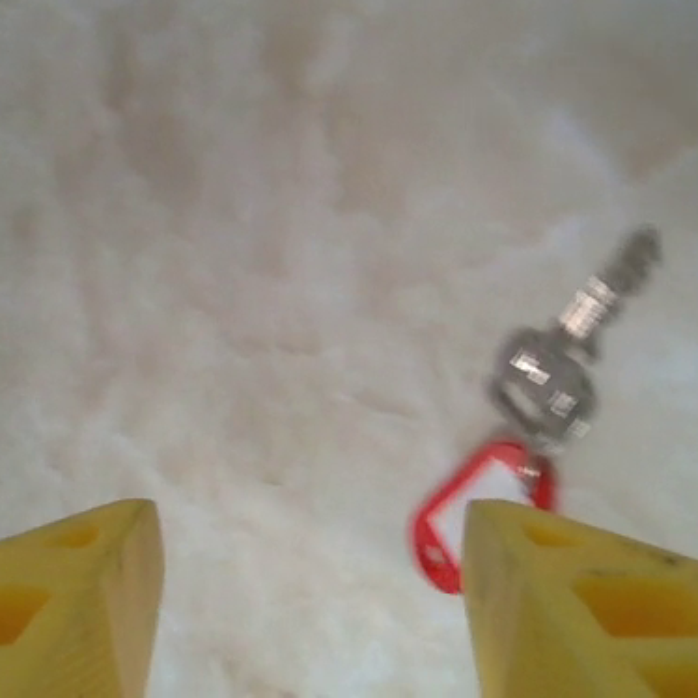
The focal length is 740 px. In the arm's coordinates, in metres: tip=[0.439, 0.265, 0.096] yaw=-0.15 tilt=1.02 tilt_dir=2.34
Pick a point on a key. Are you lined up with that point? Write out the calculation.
Key: at (536, 407)
Spot straight below the gripper: (647, 458)
Error right in the image ≈ -0.025 m
Error up in the image ≈ 0.008 m
Image right, in the arm's axes = (cos(yaw), sin(yaw)) = (cos(-0.15), sin(-0.15)) = (0.989, -0.149)
Image up, in the arm's axes = (-sin(yaw), cos(yaw)) = (0.149, 0.989)
Move = error right · image right + error up · image up = -0.025 · (0.989, -0.149) + 0.008 · (0.149, 0.989) = (-0.024, 0.012) m
Goal = tip + move = (0.439, 0.265) + (-0.024, 0.012) = (0.415, 0.277) m
Distance to move = √((-0.024)² + 0.012²) = 0.027 m
Lined up (within 0.02 m)? 0.027 ≥ 0.02, so no
